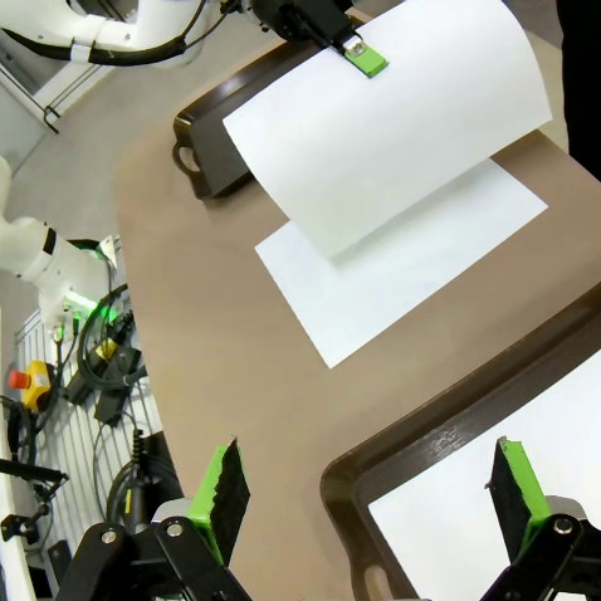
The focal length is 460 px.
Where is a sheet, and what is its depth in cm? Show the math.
Pixel: (347, 296)
Opposite edges: (292, 308), (493, 163)
Apparent size = √((493 − 292)² + (308 − 163)²) = 248 px
True size ≈ 29.9 cm
Distance from the camera = focal length × true size / apparent size = 460 × 29.9 / 248 = 55.5 cm
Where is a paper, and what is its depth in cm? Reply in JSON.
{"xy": [345, 147], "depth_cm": 39.6}
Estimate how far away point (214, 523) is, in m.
0.105
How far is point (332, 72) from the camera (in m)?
0.379
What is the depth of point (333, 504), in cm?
39.3
